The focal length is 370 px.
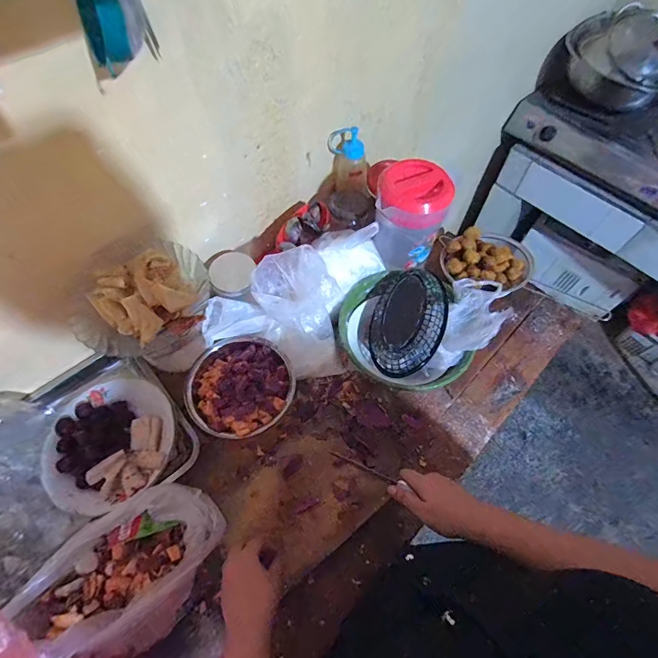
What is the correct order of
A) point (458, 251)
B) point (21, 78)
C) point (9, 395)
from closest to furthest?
point (21, 78) → point (9, 395) → point (458, 251)

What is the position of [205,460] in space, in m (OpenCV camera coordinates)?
(-0.206, 0.218, 0.622)

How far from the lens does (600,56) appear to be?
3.820ft

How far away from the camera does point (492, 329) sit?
62.1cm

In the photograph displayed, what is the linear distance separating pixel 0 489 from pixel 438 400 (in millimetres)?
699

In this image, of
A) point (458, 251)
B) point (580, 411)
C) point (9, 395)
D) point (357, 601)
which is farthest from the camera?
point (580, 411)

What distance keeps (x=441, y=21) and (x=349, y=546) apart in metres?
1.045

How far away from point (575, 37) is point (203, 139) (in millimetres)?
1372

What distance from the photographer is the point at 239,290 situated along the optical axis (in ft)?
2.282

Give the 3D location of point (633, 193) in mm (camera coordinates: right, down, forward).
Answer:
(968, -430, 1167)

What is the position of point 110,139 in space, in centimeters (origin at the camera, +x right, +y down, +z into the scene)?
(-28.7, -24.9, 49.2)

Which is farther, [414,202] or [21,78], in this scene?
[414,202]

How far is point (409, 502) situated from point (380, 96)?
2.575ft

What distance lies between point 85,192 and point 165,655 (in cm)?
63.3

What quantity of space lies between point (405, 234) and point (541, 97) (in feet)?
3.455

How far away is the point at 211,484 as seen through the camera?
2.014 ft

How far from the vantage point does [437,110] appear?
1467 millimetres

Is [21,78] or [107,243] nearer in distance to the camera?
[21,78]

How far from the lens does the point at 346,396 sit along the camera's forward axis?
2.231ft

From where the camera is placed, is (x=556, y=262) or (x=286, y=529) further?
(x=556, y=262)

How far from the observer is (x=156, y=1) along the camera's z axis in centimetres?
43.3

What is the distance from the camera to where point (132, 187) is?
553mm

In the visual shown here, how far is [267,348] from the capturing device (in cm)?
64.7
